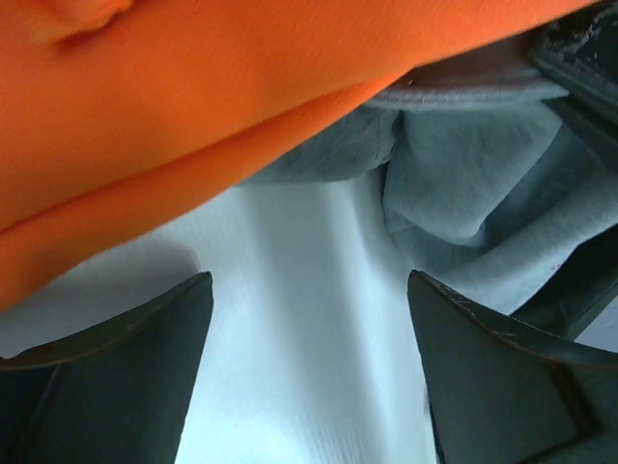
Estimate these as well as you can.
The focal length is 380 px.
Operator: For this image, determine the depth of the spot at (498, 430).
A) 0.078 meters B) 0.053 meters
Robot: A
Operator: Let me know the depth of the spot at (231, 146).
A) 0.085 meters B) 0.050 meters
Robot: A
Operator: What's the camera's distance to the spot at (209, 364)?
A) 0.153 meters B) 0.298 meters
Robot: A
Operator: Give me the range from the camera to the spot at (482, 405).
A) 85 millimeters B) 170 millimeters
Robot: A
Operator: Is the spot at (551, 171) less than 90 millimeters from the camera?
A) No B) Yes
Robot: A
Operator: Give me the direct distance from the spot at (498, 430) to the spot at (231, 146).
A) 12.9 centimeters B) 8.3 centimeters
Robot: B
